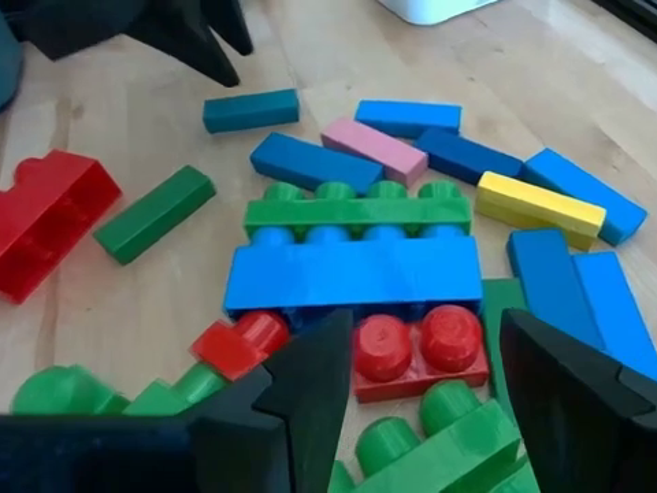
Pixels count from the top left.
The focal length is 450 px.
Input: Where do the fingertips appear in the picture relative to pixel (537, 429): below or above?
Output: In the picture, the fingertips are above pixel (537, 429).
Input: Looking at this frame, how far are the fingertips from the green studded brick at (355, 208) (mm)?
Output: Estimated at 148 millimeters.
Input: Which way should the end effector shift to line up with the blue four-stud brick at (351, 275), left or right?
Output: Left for the blue four-stud brick at (351, 275).
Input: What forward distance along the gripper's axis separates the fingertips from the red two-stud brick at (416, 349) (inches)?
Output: Roughly 3.3 inches.
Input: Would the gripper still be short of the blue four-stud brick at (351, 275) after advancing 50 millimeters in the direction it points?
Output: yes
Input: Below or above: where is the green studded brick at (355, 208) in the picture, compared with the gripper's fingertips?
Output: The green studded brick at (355, 208) appears above the gripper's fingertips in the picture.
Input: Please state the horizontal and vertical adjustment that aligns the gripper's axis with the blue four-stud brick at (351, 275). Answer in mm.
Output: It's 28 millimeters left and 34 millimeters down.
